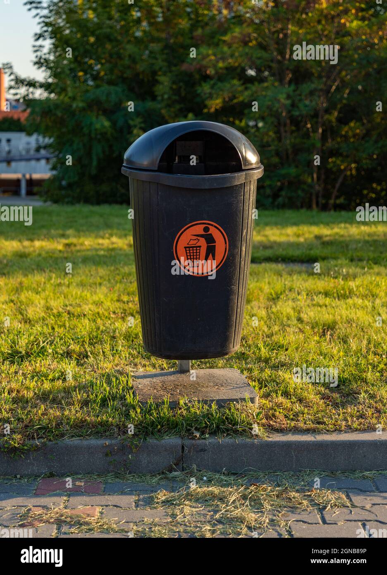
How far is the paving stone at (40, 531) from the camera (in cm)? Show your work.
Edge pixels: (27, 530), (57, 530)
True size ≈ 13.0 cm
Apparent size = 57 - 27 = 30 px
Focal length ≈ 620 px
Distance from the camera = focal length · true size / apparent size = 620 · 13.0 / 30 = 268.7 cm
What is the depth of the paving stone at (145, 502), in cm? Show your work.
Edge pixels: (134, 501), (153, 501)
True size ≈ 9.2 cm
Apparent size = 153 - 134 = 19 px
Distance from the camera = focal length · true size / apparent size = 620 · 9.2 / 19 = 300.2 cm
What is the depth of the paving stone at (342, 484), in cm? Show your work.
Edge pixels: (310, 483), (374, 487)
True size ≈ 33.3 cm
Apparent size = √((374 - 310)² + (487 - 483)²) = 64 px
Distance from the camera = focal length · true size / apparent size = 620 · 33.3 / 64 = 322.6 cm
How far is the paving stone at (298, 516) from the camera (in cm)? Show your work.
Edge pixels: (281, 518), (319, 517)
True size ≈ 17.8 cm
Apparent size = √((319 - 281)² + (518 - 517)²) = 38 px
Distance from the camera = focal length · true size / apparent size = 620 · 17.8 / 38 = 290.4 cm
